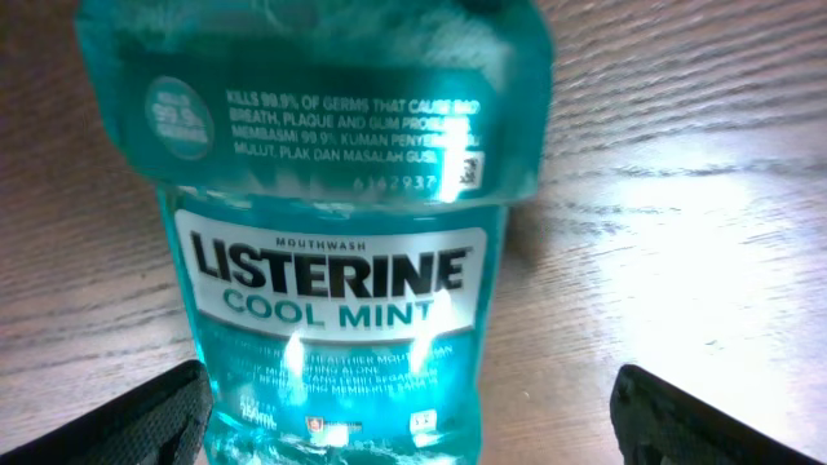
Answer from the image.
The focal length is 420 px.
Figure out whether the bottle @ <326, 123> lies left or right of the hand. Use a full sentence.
To center on the bottle @ <326, 123>, the arm must translate left.
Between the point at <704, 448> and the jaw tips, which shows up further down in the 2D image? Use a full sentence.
The point at <704, 448> is further down in the 2D image.
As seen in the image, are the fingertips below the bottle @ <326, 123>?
Yes.
